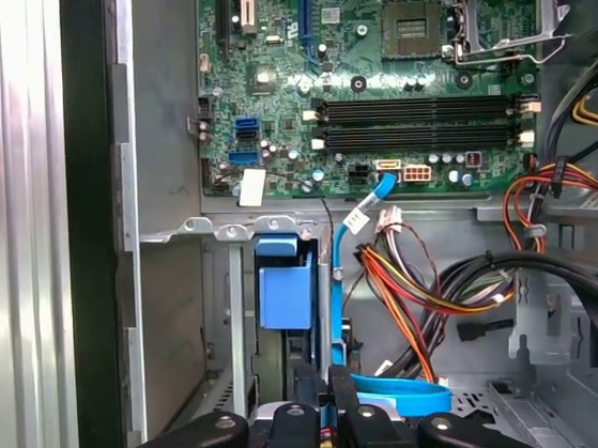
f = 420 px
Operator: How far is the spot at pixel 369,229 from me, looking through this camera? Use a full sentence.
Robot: The camera sees the spot at pixel 369,229 at a depth of 0.321 m.
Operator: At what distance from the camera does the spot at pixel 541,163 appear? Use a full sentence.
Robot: The z-distance from the camera to the spot at pixel 541,163 is 0.300 m.
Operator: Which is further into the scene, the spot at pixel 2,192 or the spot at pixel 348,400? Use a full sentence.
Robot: For the spot at pixel 2,192 versus the spot at pixel 348,400, the deeper object is the spot at pixel 2,192.
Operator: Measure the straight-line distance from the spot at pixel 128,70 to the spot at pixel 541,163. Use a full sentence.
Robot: Taking depth into account, the spot at pixel 128,70 and the spot at pixel 541,163 are 0.276 m apart.
